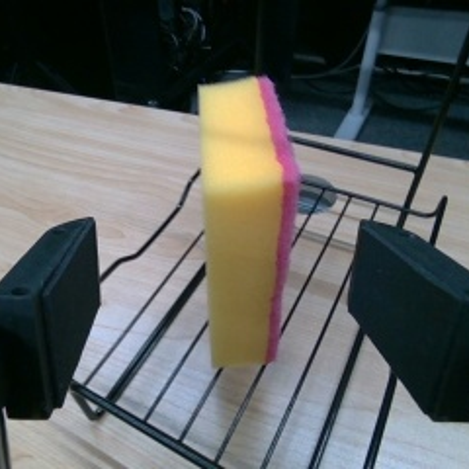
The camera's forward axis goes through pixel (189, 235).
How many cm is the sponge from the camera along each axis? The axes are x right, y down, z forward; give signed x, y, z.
(1.9, -2.0, 12.9)
